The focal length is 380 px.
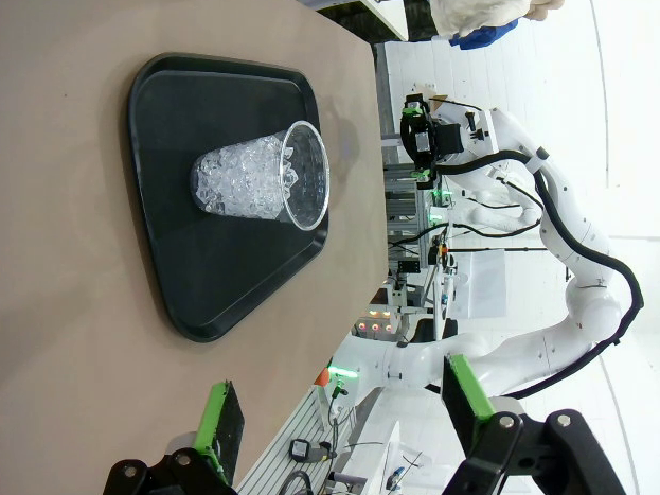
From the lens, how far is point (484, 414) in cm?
9.9

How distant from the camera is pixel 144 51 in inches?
10.58

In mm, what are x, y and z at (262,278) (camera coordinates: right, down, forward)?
(-81, 37, 452)

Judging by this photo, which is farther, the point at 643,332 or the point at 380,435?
the point at 643,332

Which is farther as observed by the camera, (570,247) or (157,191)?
(570,247)

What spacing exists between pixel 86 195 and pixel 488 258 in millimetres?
2542

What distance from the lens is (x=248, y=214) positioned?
0.335 meters

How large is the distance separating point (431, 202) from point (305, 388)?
206.1 centimetres

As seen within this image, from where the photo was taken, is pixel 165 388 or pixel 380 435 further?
pixel 380 435

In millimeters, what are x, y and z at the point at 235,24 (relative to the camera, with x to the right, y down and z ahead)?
(-108, -254, 377)

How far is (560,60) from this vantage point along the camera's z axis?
3062 mm

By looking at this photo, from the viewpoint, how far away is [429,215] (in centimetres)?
228.5

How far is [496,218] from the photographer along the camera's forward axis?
7.292 ft

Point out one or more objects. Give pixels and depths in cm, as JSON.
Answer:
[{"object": "iced cup", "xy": [263, 184], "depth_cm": 29.8}]

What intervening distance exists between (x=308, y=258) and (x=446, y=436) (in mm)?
2520

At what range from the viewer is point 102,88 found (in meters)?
0.236

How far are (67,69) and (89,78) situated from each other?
0.022m

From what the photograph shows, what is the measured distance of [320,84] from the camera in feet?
1.935
